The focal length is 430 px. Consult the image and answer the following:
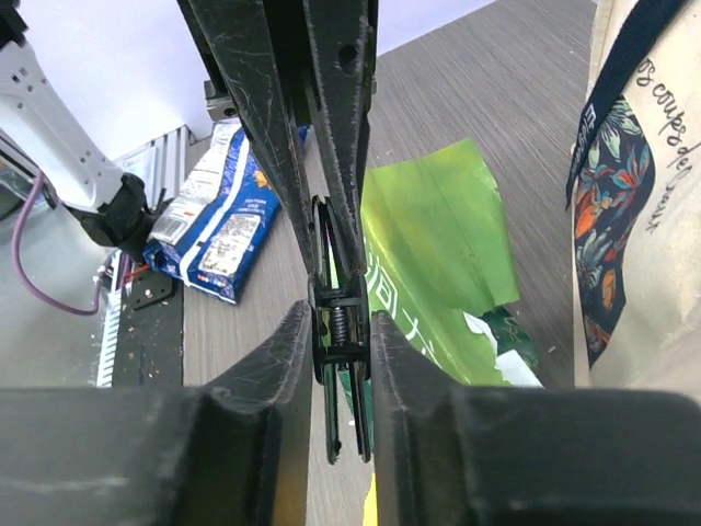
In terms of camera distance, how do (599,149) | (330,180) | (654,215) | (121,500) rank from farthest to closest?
(599,149)
(654,215)
(330,180)
(121,500)

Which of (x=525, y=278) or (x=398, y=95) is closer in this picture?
(x=525, y=278)

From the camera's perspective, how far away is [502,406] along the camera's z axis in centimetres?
3.3

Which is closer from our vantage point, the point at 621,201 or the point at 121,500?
the point at 121,500

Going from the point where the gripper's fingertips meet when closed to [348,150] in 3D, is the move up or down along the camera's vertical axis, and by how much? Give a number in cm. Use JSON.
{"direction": "up", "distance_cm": 5.8}

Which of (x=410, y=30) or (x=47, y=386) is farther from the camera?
(x=410, y=30)

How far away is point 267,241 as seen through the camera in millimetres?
588

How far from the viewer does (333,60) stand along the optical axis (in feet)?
0.465

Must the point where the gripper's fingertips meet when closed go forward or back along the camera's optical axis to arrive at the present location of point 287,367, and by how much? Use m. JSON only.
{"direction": "back", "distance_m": 0.060}

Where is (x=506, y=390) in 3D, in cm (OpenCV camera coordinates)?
(1.2, 1.0, 3.4)

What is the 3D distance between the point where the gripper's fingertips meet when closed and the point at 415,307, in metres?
0.105

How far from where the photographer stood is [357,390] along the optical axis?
15.2cm

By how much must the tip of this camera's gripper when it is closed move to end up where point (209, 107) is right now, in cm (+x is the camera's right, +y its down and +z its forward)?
(-6.2, -8.8, 4.4)

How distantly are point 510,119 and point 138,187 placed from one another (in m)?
0.504

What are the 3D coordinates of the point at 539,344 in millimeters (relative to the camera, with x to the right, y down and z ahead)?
(174, 76, 396)

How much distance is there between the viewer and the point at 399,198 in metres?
0.301

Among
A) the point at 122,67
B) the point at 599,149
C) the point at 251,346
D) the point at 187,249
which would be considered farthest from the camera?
the point at 122,67

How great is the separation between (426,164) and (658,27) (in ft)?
0.569

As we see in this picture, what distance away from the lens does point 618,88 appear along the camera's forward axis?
32.1 cm

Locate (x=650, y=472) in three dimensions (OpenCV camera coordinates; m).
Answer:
(0.021, 0.015, 0.030)

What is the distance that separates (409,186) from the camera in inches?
12.04

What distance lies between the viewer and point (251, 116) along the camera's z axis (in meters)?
0.147

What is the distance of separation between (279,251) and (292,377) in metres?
0.495

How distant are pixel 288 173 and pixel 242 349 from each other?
388 mm

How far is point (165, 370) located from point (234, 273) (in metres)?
0.145

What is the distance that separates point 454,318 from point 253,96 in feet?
0.529

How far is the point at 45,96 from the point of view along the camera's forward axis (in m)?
0.413
